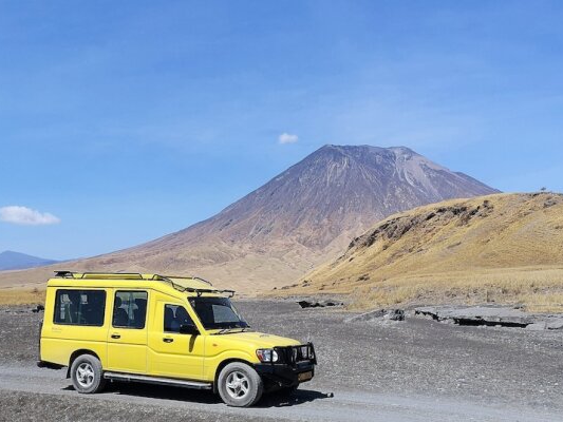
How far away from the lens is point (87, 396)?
1120 cm

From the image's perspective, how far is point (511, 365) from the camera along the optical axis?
1732cm

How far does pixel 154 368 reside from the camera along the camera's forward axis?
437 inches

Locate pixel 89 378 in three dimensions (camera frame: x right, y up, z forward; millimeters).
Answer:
(-3715, -3236, 11616)

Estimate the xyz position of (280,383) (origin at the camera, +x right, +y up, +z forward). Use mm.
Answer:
(-20, -2998, 10527)

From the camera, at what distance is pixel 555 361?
60.5ft

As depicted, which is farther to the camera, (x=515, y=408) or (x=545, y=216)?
(x=545, y=216)

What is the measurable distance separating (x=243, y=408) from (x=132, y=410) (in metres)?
1.85

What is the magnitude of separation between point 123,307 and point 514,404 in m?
7.71

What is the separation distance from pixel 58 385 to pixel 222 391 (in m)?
4.09

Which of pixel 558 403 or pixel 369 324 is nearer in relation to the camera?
pixel 558 403

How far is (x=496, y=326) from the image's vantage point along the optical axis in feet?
102

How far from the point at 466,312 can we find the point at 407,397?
2560cm

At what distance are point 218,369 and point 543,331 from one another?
71.5 feet

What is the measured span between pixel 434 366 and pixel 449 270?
54503mm

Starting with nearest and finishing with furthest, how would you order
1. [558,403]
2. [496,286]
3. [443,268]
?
[558,403] < [496,286] < [443,268]

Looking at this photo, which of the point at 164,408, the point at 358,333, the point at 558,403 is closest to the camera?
the point at 164,408

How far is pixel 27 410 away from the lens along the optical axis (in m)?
10.0

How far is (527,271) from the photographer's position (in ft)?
175

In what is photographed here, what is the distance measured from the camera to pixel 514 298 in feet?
142

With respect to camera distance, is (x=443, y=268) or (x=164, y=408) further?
(x=443, y=268)

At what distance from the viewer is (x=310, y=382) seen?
13.8 metres

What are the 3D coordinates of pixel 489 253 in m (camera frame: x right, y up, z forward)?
(23.78, -4.90, 70.09)
